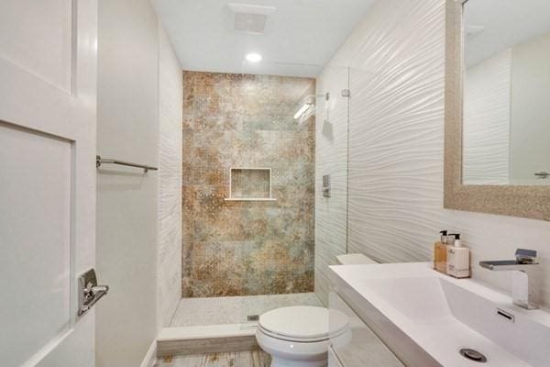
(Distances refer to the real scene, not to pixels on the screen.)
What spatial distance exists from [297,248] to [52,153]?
228 centimetres

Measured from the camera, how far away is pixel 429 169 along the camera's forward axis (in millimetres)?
1256

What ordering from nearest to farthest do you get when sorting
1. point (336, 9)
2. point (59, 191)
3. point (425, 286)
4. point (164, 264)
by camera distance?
point (59, 191)
point (425, 286)
point (336, 9)
point (164, 264)

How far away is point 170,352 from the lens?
1998 millimetres

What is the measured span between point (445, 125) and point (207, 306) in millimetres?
2416

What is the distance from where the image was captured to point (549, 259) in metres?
0.78

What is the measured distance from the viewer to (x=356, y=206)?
2014mm

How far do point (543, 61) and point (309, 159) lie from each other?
72.3 inches

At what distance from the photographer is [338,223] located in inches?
89.1

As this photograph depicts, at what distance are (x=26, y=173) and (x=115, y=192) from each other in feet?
2.65

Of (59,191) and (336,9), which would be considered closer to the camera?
(59,191)

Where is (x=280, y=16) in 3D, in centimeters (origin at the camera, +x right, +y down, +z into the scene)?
(3, -113, 191)

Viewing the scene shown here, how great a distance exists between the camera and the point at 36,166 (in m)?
0.54

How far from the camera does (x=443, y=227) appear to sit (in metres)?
1.17

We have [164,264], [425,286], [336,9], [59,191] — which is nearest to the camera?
[59,191]

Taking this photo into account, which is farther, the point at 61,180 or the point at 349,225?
the point at 349,225

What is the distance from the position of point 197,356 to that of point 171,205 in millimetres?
1177

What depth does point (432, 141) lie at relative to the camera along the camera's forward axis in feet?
4.07

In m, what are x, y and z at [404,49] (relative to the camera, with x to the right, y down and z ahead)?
(0.66, -0.68, 1.43)

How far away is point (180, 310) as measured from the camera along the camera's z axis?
100 inches

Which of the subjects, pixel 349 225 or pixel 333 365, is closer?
pixel 333 365

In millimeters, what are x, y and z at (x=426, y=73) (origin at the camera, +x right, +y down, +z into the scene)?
(684, -494, 1266)

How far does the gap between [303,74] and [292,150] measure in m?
0.70
